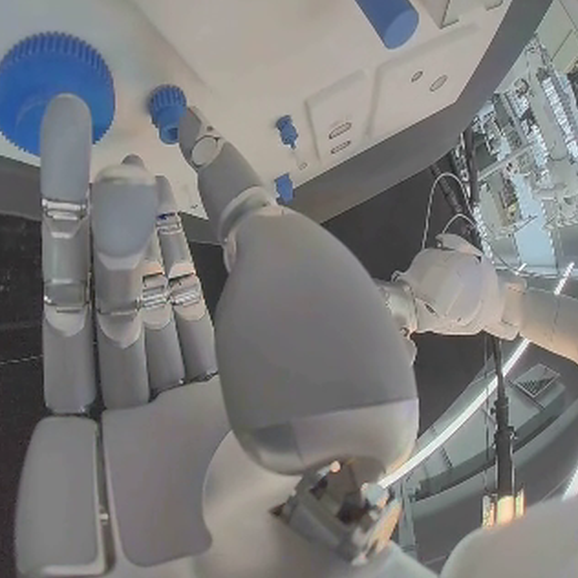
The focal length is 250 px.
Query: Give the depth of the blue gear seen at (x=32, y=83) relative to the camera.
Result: 4.4 centimetres
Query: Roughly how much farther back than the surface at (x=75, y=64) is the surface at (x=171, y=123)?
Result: 5.2 centimetres
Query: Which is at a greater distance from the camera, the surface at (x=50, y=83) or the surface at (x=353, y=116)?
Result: the surface at (x=353, y=116)
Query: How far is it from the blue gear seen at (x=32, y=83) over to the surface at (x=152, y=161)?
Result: 11.2 centimetres
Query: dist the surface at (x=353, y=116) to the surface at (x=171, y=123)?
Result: 17.4 centimetres
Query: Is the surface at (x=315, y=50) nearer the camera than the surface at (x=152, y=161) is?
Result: yes
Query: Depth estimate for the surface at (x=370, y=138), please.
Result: 27.8 centimetres
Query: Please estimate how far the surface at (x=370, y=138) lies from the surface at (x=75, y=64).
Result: 30.1 centimetres
